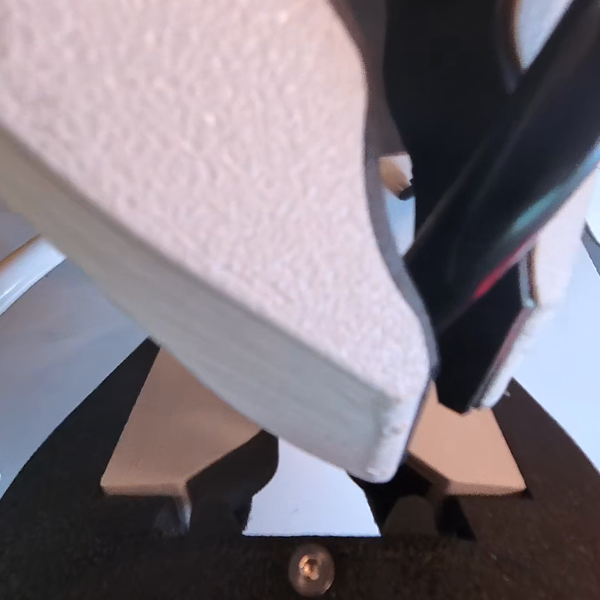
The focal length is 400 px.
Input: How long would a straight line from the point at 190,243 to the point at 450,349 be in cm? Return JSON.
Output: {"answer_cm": 3.8}
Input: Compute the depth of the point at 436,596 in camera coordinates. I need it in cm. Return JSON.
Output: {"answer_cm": 4.8}
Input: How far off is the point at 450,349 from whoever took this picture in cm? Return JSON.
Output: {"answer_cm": 5.0}
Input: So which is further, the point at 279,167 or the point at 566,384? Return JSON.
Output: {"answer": "point at 566,384"}
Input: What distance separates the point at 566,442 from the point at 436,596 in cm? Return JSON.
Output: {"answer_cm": 3.7}
